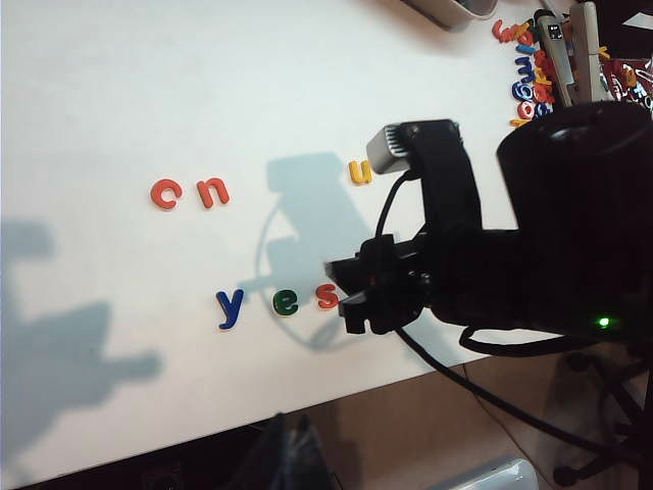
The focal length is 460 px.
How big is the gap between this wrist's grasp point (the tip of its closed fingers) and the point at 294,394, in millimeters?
335

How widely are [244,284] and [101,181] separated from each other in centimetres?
14.0

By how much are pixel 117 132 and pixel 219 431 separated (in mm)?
257

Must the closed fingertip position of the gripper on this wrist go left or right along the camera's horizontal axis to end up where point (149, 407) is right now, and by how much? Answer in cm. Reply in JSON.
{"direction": "left", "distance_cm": 13.4}

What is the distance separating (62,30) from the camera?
36.7cm

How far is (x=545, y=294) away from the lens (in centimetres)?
22.6

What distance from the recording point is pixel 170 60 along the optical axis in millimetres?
404

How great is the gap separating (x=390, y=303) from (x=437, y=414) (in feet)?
4.173

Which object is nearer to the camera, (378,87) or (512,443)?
(378,87)

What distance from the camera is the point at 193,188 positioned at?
399 millimetres

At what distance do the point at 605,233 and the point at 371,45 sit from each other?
39.3 cm

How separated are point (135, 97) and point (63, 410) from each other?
249 mm

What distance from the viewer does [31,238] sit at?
13.36 inches

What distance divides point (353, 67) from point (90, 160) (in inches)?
10.91

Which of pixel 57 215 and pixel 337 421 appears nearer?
pixel 57 215

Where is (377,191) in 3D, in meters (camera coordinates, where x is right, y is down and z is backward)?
(0.044, -0.058, -0.488)

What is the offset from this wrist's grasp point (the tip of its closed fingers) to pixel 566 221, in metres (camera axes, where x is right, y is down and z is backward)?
(0.105, -0.048, -0.099)

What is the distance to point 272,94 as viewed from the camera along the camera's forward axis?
0.446m

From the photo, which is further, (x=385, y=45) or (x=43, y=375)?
(x=385, y=45)

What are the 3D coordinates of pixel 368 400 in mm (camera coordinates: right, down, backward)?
(95, 438, -1317)

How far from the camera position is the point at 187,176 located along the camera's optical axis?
0.398 m

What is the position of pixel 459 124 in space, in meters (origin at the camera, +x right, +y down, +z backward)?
(0.149, -0.147, -0.557)

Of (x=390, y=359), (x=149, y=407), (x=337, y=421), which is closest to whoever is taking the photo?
(x=149, y=407)

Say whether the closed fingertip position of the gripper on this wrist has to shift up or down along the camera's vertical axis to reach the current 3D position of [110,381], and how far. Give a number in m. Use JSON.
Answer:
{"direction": "down", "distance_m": 0.064}

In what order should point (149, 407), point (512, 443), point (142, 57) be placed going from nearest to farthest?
point (149, 407) → point (142, 57) → point (512, 443)

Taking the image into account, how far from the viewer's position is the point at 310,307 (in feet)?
1.426

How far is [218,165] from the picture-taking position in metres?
0.412
